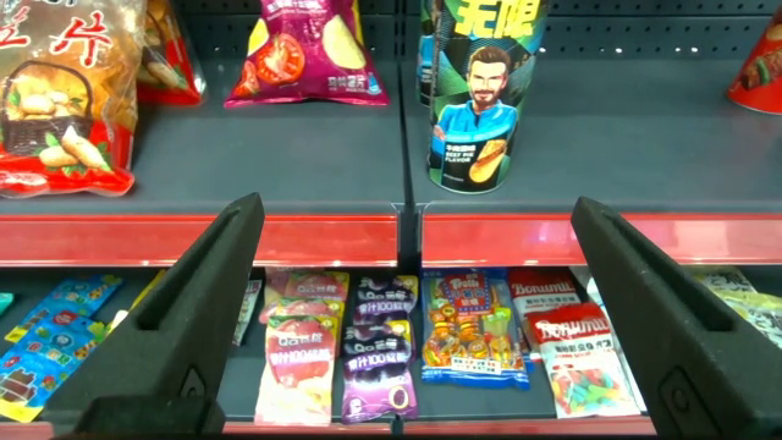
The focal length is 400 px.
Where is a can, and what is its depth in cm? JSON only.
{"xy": [486, 29], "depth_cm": 22.6}
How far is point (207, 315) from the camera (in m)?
0.09
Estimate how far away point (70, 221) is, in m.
0.29
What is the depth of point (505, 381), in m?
0.60
